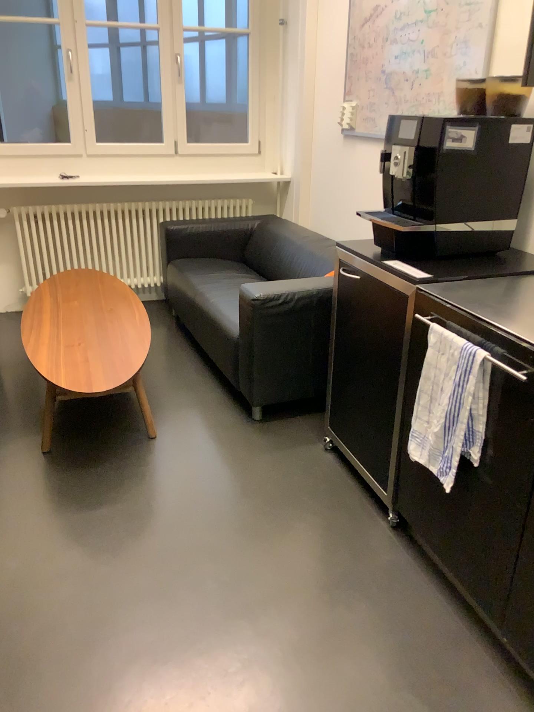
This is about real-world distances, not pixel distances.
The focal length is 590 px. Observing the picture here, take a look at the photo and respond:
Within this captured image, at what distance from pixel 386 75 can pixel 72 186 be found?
2.11 m

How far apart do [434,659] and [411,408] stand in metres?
0.68

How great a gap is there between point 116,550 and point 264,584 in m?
0.51

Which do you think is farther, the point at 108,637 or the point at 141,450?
the point at 141,450

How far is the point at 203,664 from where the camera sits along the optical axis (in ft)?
5.12

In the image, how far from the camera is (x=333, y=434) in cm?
247

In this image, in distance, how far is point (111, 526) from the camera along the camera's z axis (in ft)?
6.75

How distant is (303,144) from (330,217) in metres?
0.63

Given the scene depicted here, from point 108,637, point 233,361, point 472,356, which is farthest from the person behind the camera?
point 233,361

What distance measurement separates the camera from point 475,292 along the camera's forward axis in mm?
1692

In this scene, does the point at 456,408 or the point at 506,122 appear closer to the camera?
the point at 456,408

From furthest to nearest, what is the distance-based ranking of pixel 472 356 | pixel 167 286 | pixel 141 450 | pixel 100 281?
pixel 167 286 > pixel 100 281 > pixel 141 450 > pixel 472 356

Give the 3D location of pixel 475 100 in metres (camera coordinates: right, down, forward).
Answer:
(0.71, -0.84, 1.98)

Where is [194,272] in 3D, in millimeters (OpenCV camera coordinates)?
(-454, -483, 3744)

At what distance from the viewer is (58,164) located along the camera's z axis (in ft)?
12.9

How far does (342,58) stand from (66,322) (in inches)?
81.5

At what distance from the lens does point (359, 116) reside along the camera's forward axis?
3111 mm

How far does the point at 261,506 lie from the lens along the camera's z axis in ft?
7.17

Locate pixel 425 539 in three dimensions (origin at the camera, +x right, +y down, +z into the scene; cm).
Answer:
(51, 61, 188)

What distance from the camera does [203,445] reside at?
2.56 meters

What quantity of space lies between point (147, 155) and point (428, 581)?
11.3 feet

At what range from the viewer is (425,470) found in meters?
1.76

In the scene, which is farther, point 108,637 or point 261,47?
point 261,47
